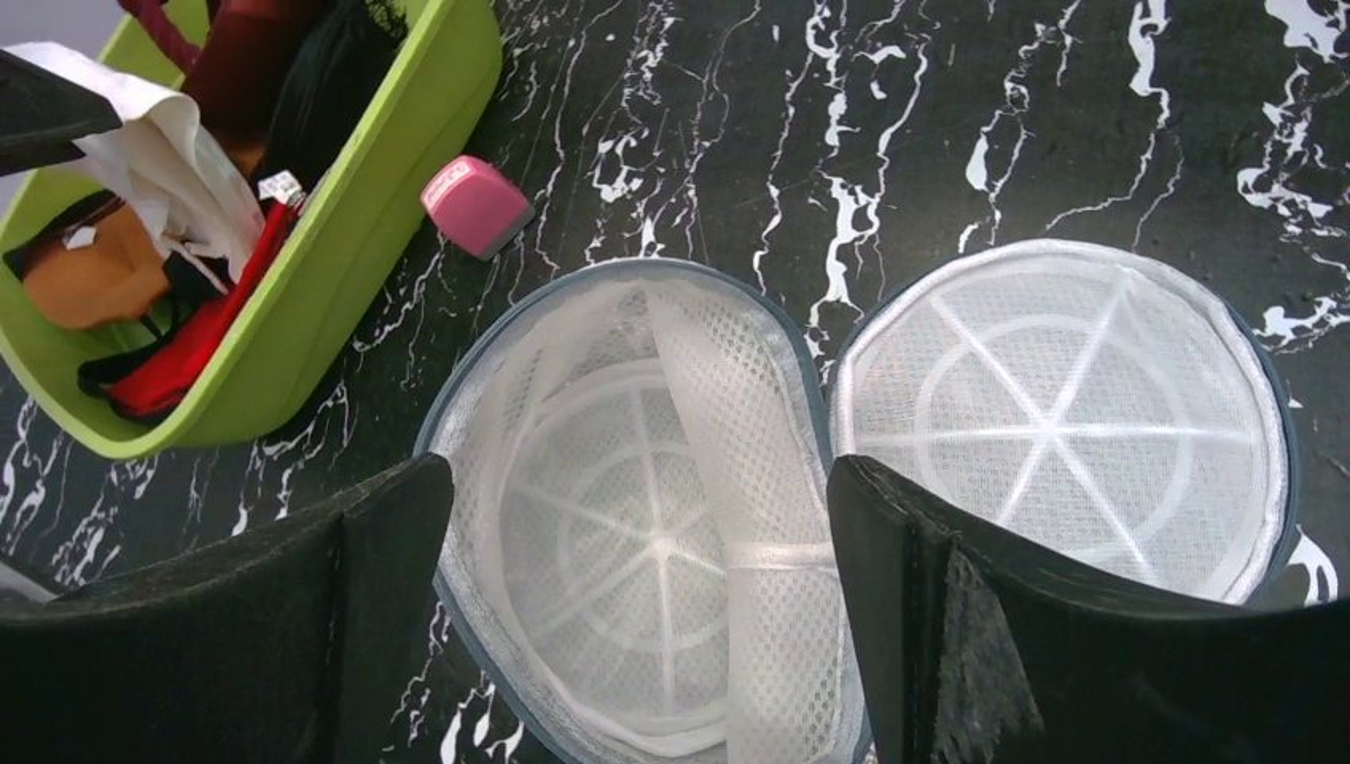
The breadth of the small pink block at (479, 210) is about fifty-one millimetres.
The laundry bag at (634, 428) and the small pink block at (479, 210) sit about one hundred sixty-one millimetres from each other.
